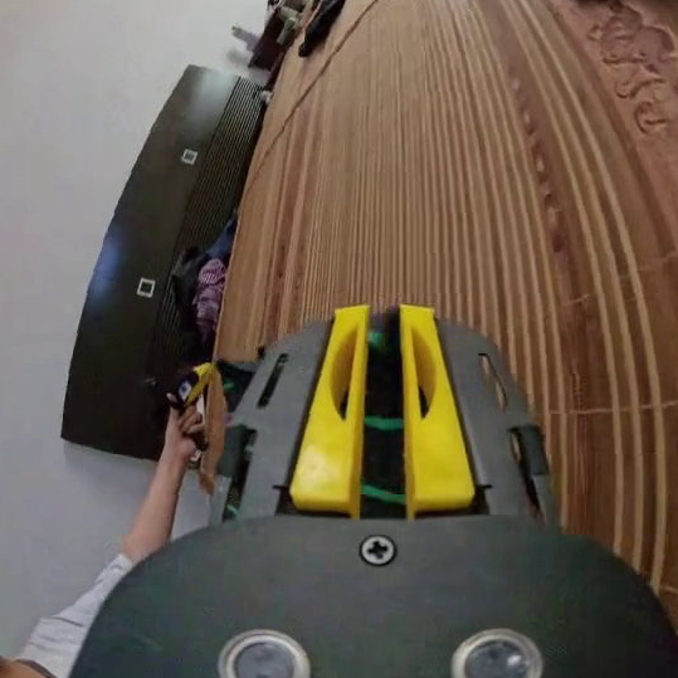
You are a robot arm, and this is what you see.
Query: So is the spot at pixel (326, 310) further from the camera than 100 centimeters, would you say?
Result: Nope
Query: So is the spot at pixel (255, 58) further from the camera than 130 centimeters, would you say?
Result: Yep
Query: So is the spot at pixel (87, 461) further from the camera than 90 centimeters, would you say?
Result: Yep
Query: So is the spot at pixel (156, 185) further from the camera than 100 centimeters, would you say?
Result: Yep
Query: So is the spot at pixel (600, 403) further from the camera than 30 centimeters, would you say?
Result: Nope
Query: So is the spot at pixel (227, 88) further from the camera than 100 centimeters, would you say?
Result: Yep
